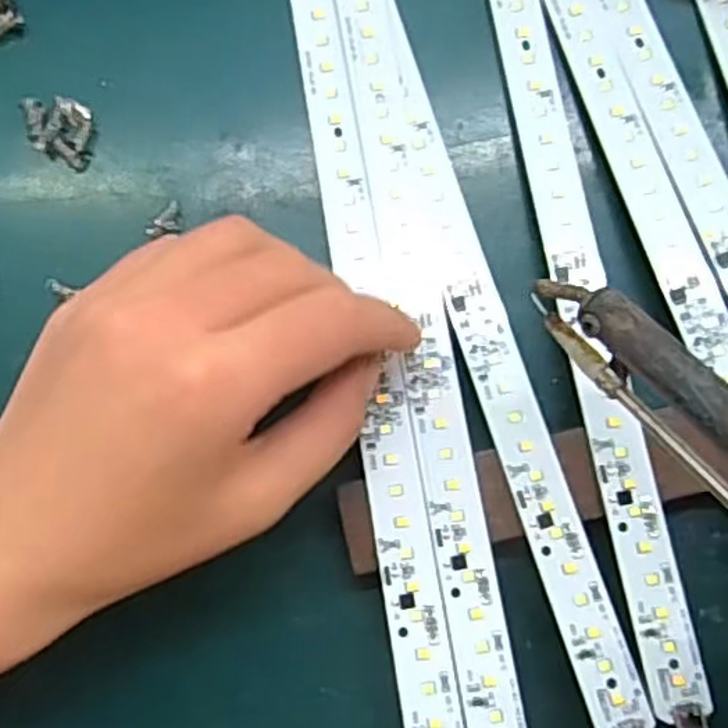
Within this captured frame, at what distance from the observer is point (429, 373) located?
0.890 feet

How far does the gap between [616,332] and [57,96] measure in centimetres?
20.9

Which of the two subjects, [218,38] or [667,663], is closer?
[667,663]

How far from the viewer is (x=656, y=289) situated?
0.907 feet

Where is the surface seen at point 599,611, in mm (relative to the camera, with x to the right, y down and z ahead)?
(72, 76, 251)

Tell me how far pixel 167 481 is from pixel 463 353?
0.113 m

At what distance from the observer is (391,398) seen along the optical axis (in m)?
0.271

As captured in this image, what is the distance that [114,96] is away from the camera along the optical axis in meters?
0.299

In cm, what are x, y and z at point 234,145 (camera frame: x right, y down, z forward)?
(-4.6, -7.7, 29.6)

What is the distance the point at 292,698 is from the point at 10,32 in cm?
25.1

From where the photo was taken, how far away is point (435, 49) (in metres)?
0.296

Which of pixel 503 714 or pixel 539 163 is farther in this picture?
pixel 539 163

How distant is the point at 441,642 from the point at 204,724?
8.7 centimetres

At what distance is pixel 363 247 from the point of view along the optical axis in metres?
0.283

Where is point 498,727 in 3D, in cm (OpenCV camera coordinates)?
(4.0, 10.8, 24.6)

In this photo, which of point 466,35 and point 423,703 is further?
point 466,35

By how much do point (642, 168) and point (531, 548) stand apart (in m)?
0.135

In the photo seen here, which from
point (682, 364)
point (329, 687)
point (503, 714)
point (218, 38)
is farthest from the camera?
point (218, 38)

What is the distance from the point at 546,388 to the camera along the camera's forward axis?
0.270 m

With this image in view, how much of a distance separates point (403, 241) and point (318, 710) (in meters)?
0.159

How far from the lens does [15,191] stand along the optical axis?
0.972ft

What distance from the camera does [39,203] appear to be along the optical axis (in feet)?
0.969

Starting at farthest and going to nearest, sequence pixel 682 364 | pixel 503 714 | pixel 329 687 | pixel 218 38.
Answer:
pixel 218 38 → pixel 329 687 → pixel 503 714 → pixel 682 364
